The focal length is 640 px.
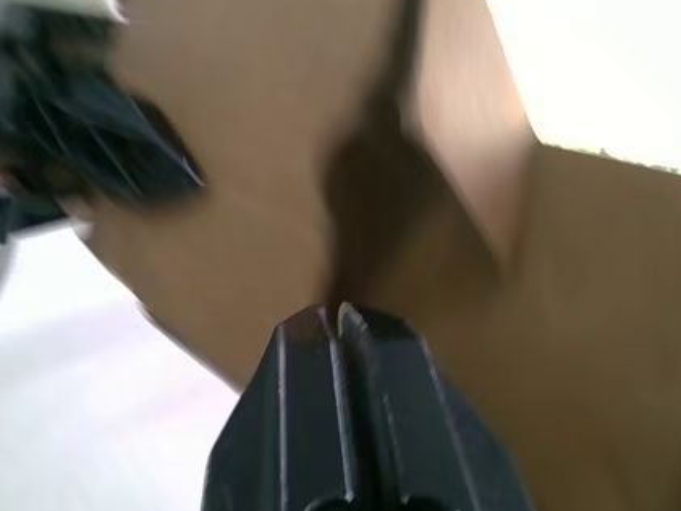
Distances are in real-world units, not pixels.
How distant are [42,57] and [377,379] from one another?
0.505ft

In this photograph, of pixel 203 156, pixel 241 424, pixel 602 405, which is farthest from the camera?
pixel 203 156

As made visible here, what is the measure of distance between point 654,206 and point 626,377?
25 millimetres

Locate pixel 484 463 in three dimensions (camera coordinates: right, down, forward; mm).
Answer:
(15, 21, 65)

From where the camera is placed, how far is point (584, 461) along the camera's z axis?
0.095 m

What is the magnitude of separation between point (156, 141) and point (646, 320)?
104 mm

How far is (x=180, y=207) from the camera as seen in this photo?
0.478 feet

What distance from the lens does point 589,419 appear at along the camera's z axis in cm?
9.5

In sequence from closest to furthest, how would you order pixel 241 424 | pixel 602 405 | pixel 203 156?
pixel 241 424 < pixel 602 405 < pixel 203 156

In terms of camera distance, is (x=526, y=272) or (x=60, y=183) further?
(x=60, y=183)

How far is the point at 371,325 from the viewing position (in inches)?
3.21

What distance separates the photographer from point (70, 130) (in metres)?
0.168

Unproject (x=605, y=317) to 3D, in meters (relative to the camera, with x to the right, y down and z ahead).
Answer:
(0.039, 0.009, 0.096)

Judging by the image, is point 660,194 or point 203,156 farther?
point 203,156

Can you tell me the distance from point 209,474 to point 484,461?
0.028 meters

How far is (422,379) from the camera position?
0.071 m

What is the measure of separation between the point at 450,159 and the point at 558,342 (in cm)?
3.3

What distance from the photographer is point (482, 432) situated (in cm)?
6.8

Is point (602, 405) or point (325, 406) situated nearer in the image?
point (325, 406)

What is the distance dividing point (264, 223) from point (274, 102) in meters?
0.023

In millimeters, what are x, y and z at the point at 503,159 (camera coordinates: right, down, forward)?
(27, -16, 108)

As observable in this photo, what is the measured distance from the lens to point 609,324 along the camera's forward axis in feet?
0.315

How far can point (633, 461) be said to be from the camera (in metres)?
0.092
